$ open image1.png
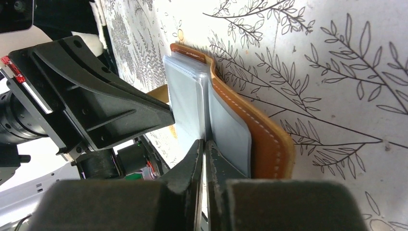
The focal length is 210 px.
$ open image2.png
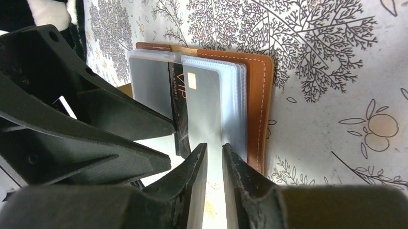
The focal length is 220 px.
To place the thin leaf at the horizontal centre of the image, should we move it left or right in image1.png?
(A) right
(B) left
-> B
